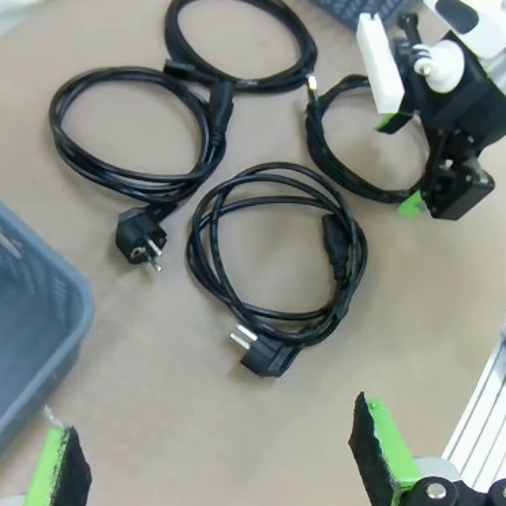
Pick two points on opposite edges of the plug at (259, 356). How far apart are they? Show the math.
Real size ≈ 2.8 cm
Edge pixels: (253, 371), (267, 337)
Size in the image = sqrt((267 - 253)^2 + (371 - 337)^2) = 37 px
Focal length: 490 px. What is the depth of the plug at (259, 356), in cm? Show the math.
Distance from the camera = focal length * real size / size in the image = 490 * 2.8 / 37 = 37.1 cm
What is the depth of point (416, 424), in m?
0.42
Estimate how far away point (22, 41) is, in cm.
42.3
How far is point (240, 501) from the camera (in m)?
0.37
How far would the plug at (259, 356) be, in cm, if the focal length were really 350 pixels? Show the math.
Distance from the camera = focal length * real size / size in the image = 350 * 2.8 / 37 = 26.5 cm
